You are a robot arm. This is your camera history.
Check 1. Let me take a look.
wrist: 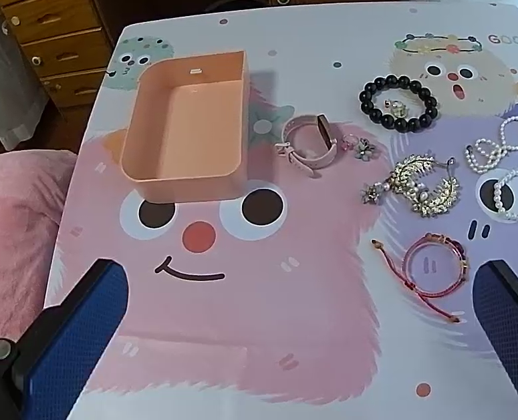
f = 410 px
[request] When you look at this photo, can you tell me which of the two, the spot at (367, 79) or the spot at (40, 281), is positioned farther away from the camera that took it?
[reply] Of the spot at (367, 79) and the spot at (40, 281), the one farther from the camera is the spot at (40, 281).
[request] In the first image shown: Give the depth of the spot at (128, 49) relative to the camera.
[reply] By my estimate, the spot at (128, 49) is 22.7 inches from the camera.
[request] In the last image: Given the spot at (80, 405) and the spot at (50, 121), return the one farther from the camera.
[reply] When the spot at (80, 405) and the spot at (50, 121) are compared by camera distance, the farther is the spot at (50, 121).
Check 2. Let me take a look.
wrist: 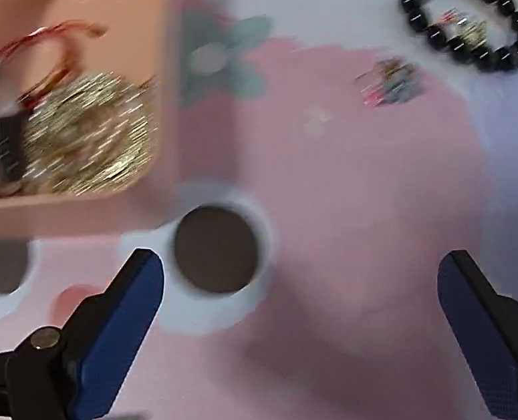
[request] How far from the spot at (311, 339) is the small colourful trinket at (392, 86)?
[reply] The estimated distance from the spot at (311, 339) to the small colourful trinket at (392, 86) is 5.2 inches.
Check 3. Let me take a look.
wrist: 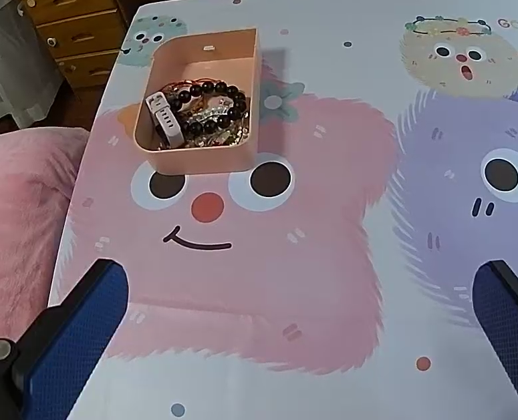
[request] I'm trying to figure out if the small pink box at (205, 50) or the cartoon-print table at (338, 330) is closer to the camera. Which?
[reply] From the camera's viewpoint, the closer of the small pink box at (205, 50) and the cartoon-print table at (338, 330) is the cartoon-print table.
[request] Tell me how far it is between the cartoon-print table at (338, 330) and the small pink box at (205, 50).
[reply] Measured in 3D, the distance from the cartoon-print table at (338, 330) to the small pink box at (205, 50) is 14.5 inches.
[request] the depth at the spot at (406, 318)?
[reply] The scene depth at the spot at (406, 318) is 13.3 inches.
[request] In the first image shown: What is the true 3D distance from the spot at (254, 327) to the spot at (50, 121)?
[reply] A string stretched from the spot at (254, 327) to the spot at (50, 121) would measure 55.9 inches.
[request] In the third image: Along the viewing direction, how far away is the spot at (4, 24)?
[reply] The spot at (4, 24) lies at roughly 42.3 inches from the camera.
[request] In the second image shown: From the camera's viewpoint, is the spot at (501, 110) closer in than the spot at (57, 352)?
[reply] No
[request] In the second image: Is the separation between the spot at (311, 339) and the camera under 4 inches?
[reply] No
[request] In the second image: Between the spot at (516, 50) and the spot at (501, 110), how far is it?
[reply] The straight-line distance between the spot at (501, 110) and the spot at (516, 50) is 1.7 inches.
